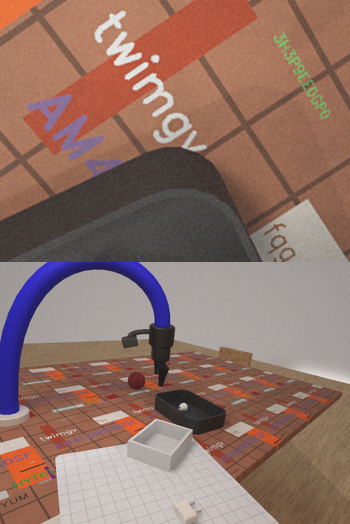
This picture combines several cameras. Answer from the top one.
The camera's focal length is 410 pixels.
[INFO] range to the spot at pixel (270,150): 22.1 cm
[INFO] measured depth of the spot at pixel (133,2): 18.8 cm
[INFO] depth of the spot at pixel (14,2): 18.3 cm
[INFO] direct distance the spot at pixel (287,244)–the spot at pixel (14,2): 19.7 cm
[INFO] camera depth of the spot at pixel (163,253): 23.5 cm
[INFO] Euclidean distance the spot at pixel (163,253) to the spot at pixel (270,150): 8.3 cm
